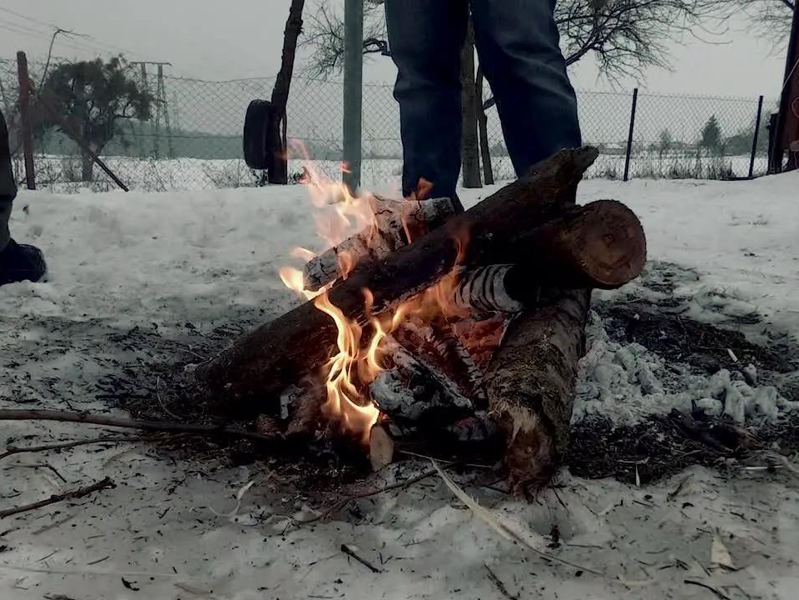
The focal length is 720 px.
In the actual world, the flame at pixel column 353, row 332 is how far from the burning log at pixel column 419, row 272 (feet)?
0.5 ft

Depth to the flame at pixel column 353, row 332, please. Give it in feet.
4.1 ft

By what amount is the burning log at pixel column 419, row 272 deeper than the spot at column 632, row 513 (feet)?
0.9 ft

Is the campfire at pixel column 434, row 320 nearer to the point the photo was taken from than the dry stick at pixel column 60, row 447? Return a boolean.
False

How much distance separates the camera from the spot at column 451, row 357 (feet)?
4.0 ft

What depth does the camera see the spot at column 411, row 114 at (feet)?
6.2 ft

